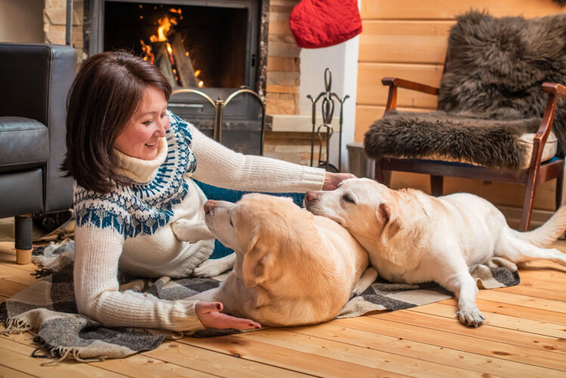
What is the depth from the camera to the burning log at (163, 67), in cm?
373.8
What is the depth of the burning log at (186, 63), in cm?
379.7
